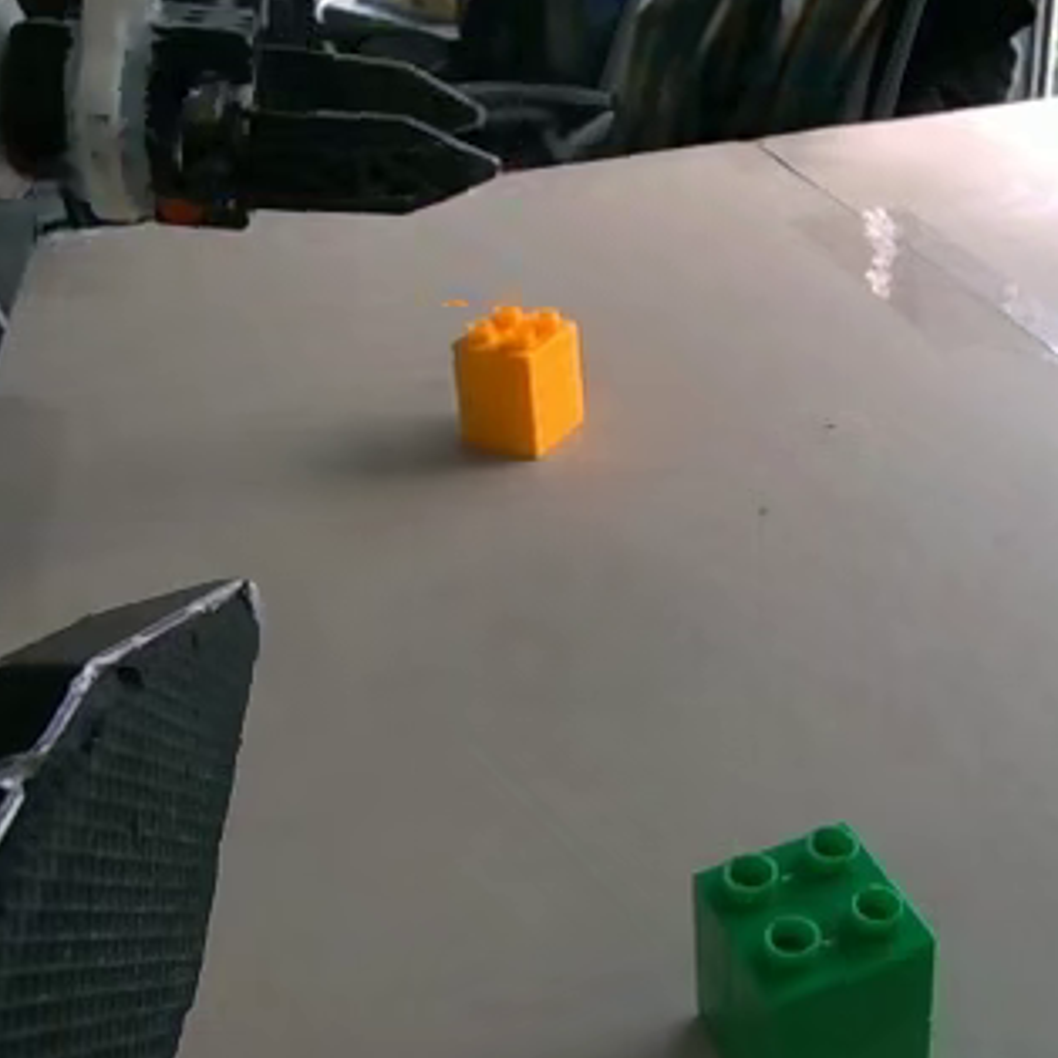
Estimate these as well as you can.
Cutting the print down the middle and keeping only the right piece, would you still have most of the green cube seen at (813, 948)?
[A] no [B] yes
B
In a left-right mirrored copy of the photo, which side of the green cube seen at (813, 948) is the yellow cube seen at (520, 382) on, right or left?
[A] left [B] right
B
